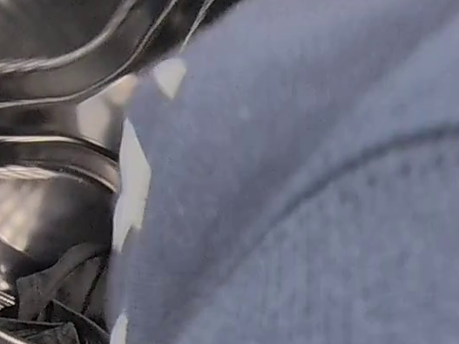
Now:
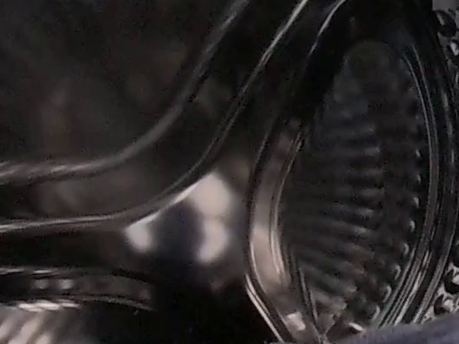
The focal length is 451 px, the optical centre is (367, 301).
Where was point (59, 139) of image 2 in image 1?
[31, 45]
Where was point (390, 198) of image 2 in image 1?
hidden
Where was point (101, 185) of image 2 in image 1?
[59, 77]
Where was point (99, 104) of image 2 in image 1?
[62, 21]
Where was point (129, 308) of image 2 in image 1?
[72, 174]
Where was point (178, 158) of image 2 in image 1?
[114, 59]
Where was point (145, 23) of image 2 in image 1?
out of view
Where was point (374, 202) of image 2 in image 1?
hidden
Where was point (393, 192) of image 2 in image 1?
hidden
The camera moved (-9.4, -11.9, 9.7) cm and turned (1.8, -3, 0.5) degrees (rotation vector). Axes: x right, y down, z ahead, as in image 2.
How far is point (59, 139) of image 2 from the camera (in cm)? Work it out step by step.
Same point in image 1: (31, 45)
Lens distortion: too large to triangulate
Estimated depth ≈ 25.1 cm
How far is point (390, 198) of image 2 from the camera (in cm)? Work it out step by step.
Same point in image 1: hidden, so can't triangulate
Estimated depth ≈ 41.3 cm
